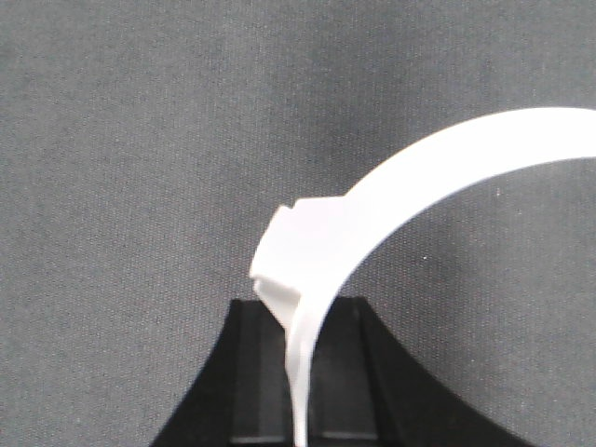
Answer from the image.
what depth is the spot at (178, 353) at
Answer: It's roughly 0.280 m from the lens.
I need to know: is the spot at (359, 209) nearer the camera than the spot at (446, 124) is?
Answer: Yes.
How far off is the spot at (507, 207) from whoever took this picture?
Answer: Close to 0.263 m.
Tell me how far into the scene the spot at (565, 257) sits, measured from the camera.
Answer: Looks like 0.256 m.
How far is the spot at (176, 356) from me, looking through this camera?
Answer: 0.280 m from the camera.
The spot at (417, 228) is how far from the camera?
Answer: The depth is 0.268 m.
